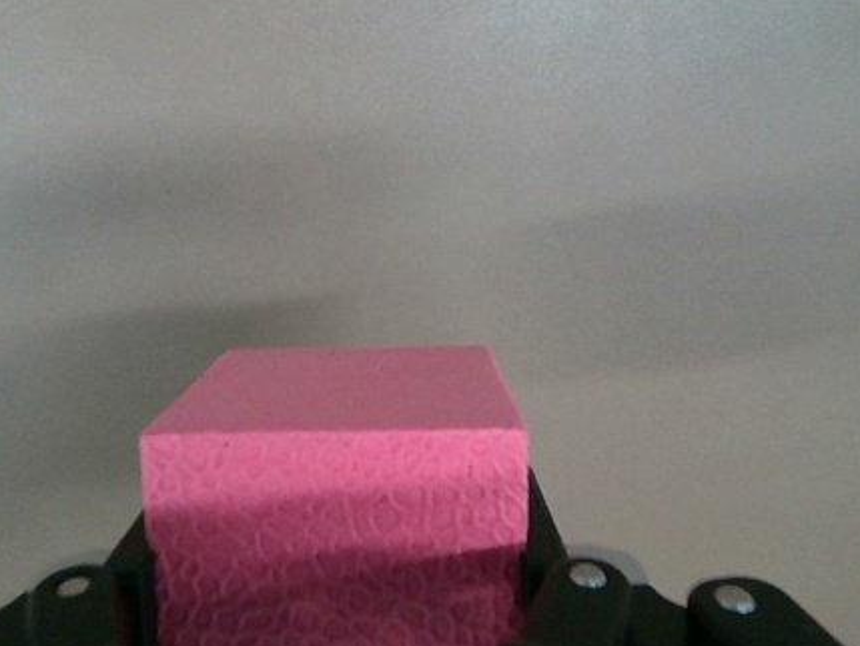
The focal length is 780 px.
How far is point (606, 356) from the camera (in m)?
0.314
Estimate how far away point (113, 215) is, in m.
0.296
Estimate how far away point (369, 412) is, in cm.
14.0
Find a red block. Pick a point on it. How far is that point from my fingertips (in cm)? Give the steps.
Where the fingertips would meet: pixel (352, 494), depth ≈ 16.4 cm
Red block: pixel (339, 490), depth ≈ 13.2 cm
Forward = object depth - fingertip depth = 13.2 - 16.4 = -3.2 cm
Right of the fingertips ≈ 0.0 cm
Down from the fingertips ≈ -1.2 cm
Total distance = √(forward² + right² + down²) = √((-3.2)² + 0.0² + (-1.2)²) = 3.4 cm
